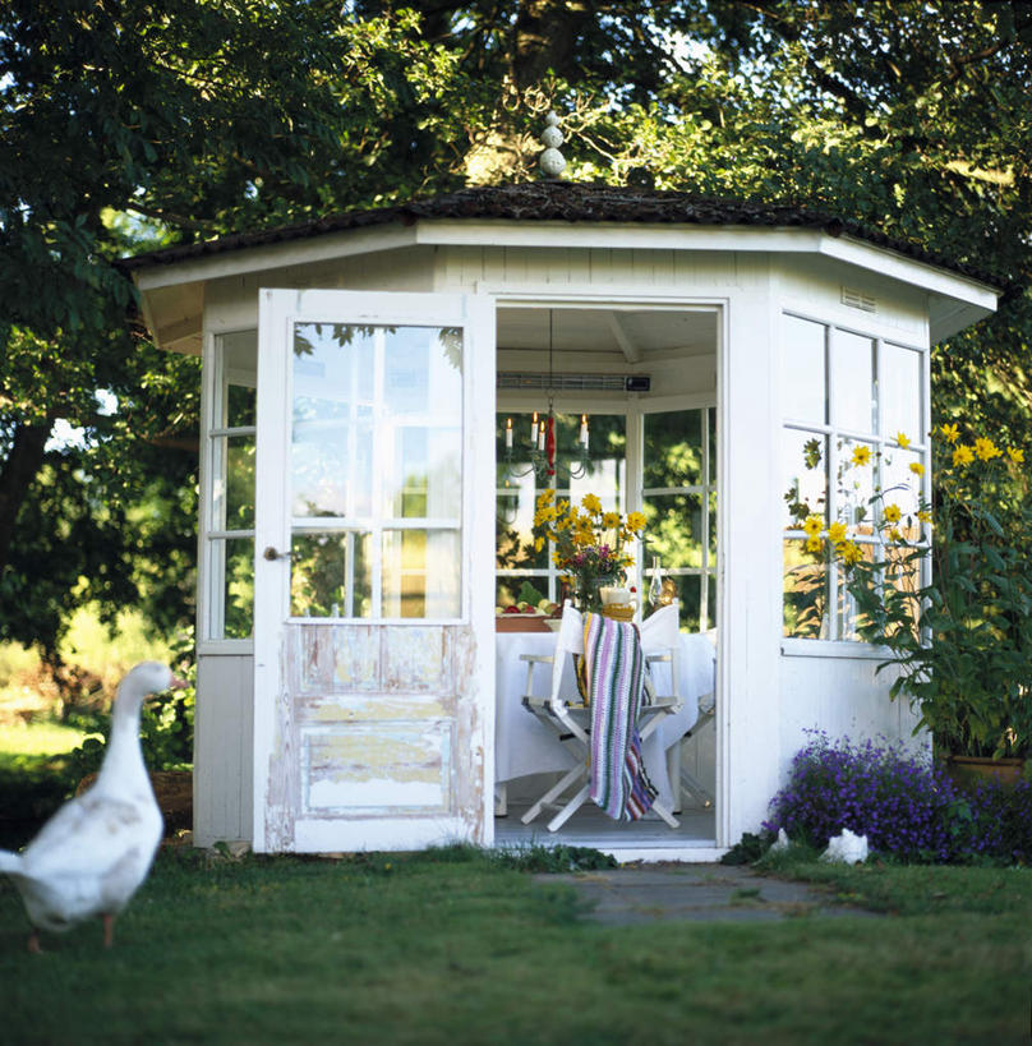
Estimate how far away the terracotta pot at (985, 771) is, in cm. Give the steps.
Endpoints: (946, 766), (1024, 770)
True size ≈ 35.9 cm
Size in pixels = sqrt((1024 - 946)^2 + (770 - 766)^2) = 78 px
Focal length ≈ 1460 px
Distance from the camera = focal length * true size / size in pixels = 1460 * 35.9 / 78 = 672.0 cm
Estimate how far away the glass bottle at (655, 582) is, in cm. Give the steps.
Endpoints: (659, 556), (652, 608)
True size ≈ 32.3 cm
Size in pixels = sqrt((659 - 652)^2 + (608 - 556)^2) = 52 px
Distance from the camera = focal length * true size / size in pixels = 1460 * 32.3 / 52 = 906.9 cm
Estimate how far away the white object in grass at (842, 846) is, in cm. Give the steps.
Endpoints: (823, 852), (869, 852)
True size ≈ 18.7 cm
Size in pixels = 869 - 823 = 46 px
Distance from the camera = focal length * true size / size in pixels = 1460 * 18.7 / 46 = 593.5 cm
